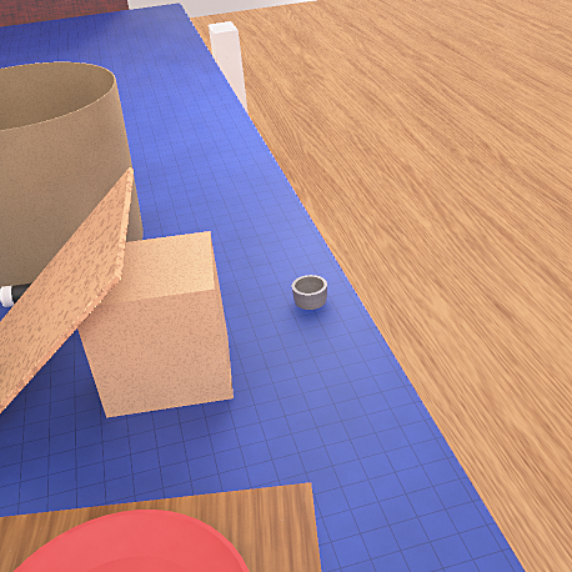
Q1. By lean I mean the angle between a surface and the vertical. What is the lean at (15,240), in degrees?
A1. 3

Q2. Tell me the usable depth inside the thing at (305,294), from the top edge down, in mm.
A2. 12

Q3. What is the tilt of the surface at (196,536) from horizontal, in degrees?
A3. 36

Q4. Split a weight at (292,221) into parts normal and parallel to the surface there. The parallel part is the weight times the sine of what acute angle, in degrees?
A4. 0

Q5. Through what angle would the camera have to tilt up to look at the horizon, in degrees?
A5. 34

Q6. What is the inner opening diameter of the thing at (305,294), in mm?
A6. 25

